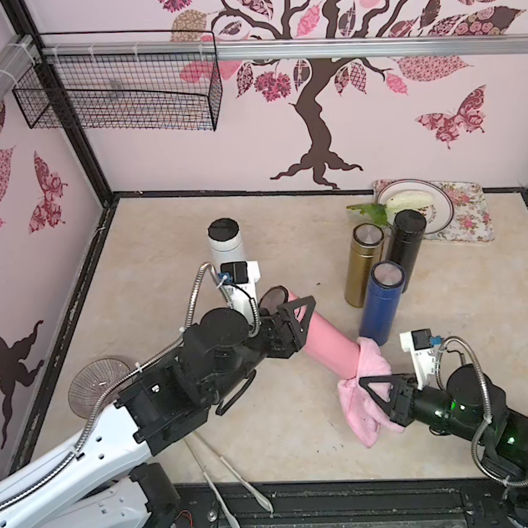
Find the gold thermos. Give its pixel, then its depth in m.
(368, 241), 0.859 m
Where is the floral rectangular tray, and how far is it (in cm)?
(472, 221), 117.5 cm
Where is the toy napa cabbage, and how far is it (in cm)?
(398, 201), 115.5 cm
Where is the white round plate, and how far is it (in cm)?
(421, 195), 116.8 cm
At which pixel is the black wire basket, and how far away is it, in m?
(53, 91), 0.980 m
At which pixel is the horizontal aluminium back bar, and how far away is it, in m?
(48, 45), 0.931 m
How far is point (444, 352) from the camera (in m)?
0.714
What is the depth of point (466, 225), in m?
1.163
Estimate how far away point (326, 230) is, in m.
1.156
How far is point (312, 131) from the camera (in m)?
1.153
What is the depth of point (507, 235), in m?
1.140
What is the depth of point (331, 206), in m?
1.205
